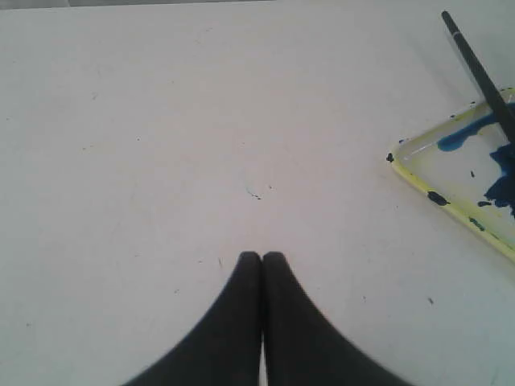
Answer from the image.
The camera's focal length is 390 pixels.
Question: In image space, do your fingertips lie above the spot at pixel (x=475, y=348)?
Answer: Yes

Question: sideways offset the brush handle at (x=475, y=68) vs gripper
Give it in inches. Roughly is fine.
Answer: Right by 9 inches

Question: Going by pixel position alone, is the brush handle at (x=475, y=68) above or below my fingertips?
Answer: Above

